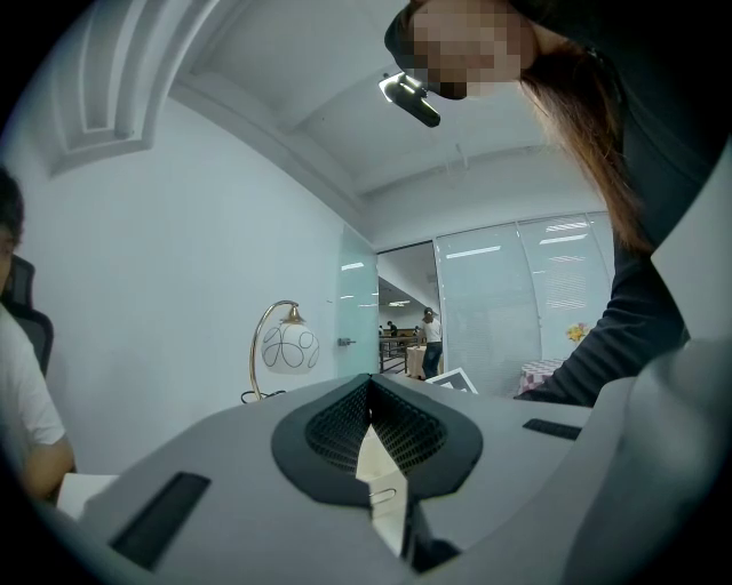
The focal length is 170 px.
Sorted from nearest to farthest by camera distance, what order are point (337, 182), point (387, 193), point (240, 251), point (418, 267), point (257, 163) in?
point (240, 251), point (257, 163), point (337, 182), point (387, 193), point (418, 267)

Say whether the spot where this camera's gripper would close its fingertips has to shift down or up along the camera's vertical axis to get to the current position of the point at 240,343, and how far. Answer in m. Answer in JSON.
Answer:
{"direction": "down", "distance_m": 0.261}

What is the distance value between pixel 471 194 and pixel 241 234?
8.721 ft

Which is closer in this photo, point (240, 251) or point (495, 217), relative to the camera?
point (240, 251)

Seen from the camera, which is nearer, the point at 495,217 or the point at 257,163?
the point at 257,163

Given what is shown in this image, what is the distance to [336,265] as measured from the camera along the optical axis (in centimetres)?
181.6

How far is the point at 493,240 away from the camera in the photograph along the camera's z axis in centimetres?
176.5

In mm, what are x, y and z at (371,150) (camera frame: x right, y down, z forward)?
(58, -1991, 2006)

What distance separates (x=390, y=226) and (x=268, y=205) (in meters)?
1.836

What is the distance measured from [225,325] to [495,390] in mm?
2427

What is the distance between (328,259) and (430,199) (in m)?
1.794

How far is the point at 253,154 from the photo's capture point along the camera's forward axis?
3.435ft

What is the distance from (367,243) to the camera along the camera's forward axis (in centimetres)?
244.2

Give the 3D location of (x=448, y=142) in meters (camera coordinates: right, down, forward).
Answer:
(1.100, -2.027, 1.751)

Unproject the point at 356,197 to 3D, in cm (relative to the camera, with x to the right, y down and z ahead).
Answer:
(-17.7, -158.5, 264.0)

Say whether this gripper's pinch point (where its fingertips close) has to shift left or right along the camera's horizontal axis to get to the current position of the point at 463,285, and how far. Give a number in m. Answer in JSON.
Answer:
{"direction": "right", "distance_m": 1.125}

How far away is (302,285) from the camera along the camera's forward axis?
1.401 meters

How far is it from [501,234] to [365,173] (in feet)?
7.150

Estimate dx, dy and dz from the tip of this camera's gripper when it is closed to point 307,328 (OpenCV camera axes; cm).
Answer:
(-15.1, 3.3, 28.5)

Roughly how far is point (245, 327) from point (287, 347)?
868 mm

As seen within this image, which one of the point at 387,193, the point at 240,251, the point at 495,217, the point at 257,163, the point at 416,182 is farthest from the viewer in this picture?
the point at 387,193

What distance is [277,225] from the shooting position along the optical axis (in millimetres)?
1241

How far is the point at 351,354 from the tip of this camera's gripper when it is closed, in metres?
1.797

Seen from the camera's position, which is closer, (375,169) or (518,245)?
(518,245)

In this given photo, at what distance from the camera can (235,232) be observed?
946 millimetres

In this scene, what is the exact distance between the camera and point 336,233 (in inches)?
74.52

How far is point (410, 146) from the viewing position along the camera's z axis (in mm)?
1929
